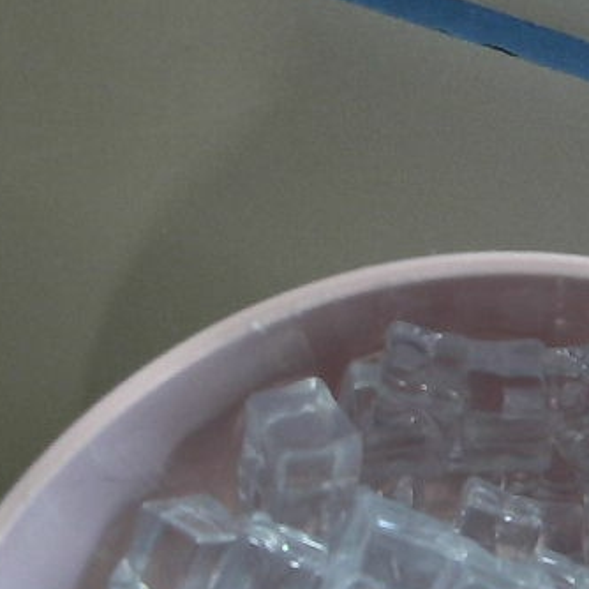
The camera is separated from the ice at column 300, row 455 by 18.2 centimetres.
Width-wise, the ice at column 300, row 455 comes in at 2.6 centimetres.
